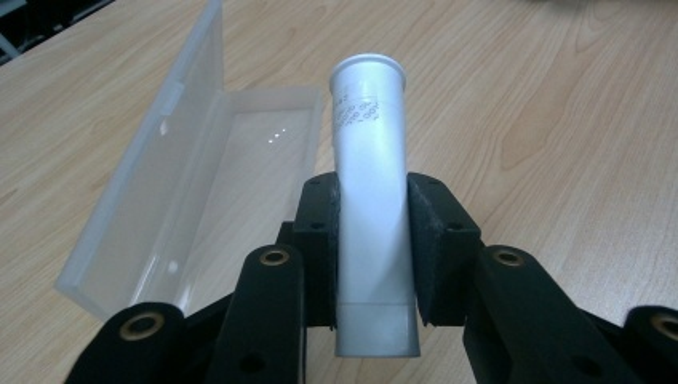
In the real world, how long is the white tube at pixel (x=368, y=199)? Give it in inches. Digits only.
Answer: 3
What's the depth of the white tube at pixel (x=368, y=199) in this frame? Give it in inches. Digits only.
Answer: 3
depth of the case at pixel (x=240, y=160)
Give it in inches. Digits only.
Answer: 9
